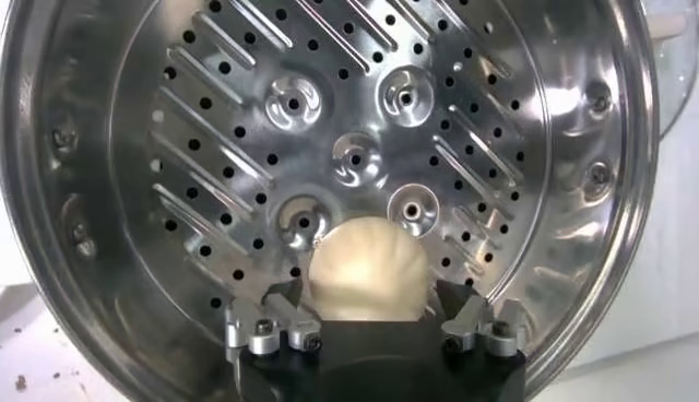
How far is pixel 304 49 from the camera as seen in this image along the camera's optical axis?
213mm

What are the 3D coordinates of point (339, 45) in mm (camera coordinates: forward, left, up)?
(217, 9, 95)

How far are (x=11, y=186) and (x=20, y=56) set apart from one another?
0.150ft

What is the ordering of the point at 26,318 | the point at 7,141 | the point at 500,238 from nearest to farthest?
1. the point at 7,141
2. the point at 500,238
3. the point at 26,318

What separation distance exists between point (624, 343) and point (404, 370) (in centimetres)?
51.0

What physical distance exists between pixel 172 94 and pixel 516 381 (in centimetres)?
22.0

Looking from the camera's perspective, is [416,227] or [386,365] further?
[416,227]

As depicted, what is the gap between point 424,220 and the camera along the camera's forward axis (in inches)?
9.40

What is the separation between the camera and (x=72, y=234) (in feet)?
0.504

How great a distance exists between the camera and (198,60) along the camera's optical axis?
20.3 centimetres

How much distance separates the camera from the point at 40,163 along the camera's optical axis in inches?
5.49

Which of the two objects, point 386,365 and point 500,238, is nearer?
point 386,365

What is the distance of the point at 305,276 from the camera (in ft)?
0.758

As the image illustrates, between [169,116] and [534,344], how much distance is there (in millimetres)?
236

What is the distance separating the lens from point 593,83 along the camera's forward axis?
0.678 ft

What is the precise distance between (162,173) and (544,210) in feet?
0.814

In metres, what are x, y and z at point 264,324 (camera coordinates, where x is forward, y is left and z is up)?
(0.150, 0.037, -0.051)

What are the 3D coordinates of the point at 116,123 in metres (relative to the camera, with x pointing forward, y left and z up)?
(0.192, 0.129, 0.043)

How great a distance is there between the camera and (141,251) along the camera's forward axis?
19.8 centimetres

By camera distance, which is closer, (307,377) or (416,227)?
(307,377)

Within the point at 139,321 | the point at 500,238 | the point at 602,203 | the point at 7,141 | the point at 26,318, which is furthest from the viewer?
the point at 26,318

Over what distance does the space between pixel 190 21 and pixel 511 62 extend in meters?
0.202

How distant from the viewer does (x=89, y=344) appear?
139mm
